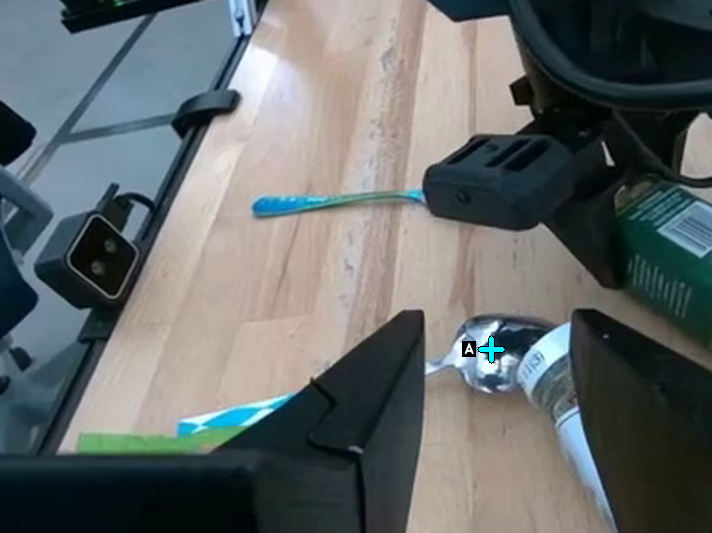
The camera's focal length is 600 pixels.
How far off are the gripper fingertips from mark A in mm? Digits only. 171
